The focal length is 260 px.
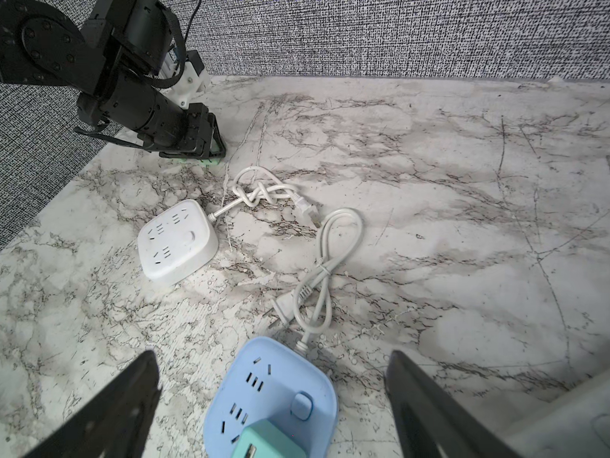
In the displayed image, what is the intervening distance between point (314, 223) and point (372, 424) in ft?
0.65

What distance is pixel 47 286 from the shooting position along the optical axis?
0.36m

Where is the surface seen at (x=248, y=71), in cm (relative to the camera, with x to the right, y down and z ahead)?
(-13.9, -35.4, 59.4)

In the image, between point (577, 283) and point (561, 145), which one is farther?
point (561, 145)

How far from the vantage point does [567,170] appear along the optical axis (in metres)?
0.33

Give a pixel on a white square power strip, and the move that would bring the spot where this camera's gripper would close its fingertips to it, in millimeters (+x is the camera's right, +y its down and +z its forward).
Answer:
(176, 242), offset (-162, -32, 228)

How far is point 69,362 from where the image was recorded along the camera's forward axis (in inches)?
11.57

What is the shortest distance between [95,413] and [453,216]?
1.131 ft

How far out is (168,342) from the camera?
29.0 centimetres

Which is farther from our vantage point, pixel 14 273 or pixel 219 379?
pixel 14 273

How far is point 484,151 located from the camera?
14.08 inches

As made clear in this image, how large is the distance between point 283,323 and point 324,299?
4.9 cm

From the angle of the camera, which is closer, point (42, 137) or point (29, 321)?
point (29, 321)

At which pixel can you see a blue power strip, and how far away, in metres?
[275,381], 0.224 metres

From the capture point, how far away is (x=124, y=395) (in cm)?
7.0

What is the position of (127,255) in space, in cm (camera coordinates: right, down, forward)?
(-27.9, 3.9, 37.2)

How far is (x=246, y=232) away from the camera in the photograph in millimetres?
356

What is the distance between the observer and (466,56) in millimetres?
438

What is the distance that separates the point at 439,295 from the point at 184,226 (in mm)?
313
